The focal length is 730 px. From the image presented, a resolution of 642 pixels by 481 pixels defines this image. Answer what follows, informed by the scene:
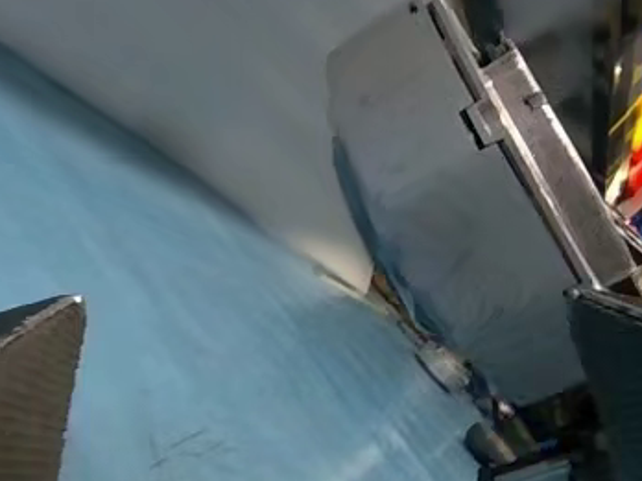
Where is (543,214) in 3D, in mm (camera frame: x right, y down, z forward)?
(37, -4, 125)

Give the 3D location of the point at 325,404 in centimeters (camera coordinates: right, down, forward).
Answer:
(0.3, 12.9, 56.9)

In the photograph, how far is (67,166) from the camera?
1.660ft

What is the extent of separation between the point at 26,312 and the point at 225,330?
42.8 centimetres

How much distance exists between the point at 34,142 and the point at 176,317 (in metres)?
0.17

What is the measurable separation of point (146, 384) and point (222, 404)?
6.5cm

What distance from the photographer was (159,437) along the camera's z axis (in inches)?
12.41

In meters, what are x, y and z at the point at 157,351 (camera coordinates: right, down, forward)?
(-0.088, 0.060, 0.386)

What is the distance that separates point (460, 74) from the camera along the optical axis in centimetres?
12.5

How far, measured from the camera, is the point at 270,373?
0.52 m

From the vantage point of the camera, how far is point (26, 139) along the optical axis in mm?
482

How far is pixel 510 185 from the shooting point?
12.5 centimetres

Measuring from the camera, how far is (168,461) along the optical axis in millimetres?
304

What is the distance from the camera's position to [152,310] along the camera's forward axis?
1.414 feet

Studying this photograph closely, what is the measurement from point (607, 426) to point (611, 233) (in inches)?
1.70

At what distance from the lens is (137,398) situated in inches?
12.87

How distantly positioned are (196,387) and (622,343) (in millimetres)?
322
